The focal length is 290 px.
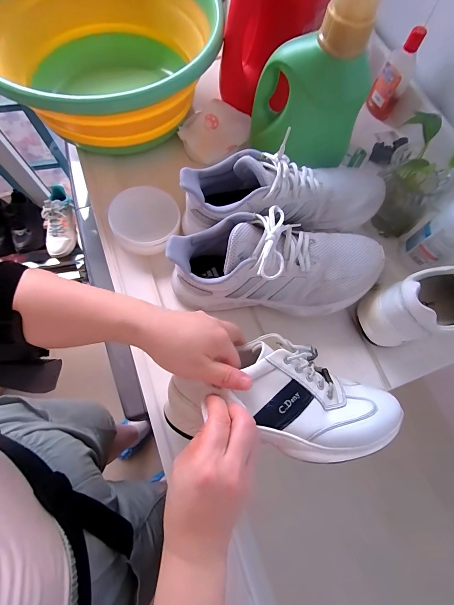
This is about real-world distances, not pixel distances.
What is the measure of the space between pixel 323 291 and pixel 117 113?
0.35m

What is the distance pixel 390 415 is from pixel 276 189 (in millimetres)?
281

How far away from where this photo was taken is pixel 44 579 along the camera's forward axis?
0.853ft

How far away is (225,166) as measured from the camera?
38.2 centimetres

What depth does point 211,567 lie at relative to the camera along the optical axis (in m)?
0.23

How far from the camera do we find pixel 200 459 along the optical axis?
0.23 m

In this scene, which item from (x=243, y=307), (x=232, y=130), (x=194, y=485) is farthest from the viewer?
(x=232, y=130)

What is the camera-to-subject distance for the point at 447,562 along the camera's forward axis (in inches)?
23.16

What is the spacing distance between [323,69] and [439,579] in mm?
896

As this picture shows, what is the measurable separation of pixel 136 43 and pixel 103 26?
0.195 feet

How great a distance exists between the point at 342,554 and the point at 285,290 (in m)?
0.72

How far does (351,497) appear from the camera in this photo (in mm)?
792

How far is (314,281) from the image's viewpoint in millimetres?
368

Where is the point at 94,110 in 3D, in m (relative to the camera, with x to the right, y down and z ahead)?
(-0.165, -0.240, 0.366)

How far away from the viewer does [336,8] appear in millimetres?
295

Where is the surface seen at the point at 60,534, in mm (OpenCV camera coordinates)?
(-166, 232, 293)

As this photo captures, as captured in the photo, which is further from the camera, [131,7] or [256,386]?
[131,7]

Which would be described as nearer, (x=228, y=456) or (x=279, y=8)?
(x=228, y=456)

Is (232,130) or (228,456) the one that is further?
(232,130)

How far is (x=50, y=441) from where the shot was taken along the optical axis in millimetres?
370

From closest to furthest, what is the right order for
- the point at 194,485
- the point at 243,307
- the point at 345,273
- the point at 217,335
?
1. the point at 194,485
2. the point at 217,335
3. the point at 345,273
4. the point at 243,307

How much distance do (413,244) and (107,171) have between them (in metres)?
0.53

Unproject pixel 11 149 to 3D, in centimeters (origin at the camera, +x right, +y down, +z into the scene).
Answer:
(-79.5, -56.6, 108.0)
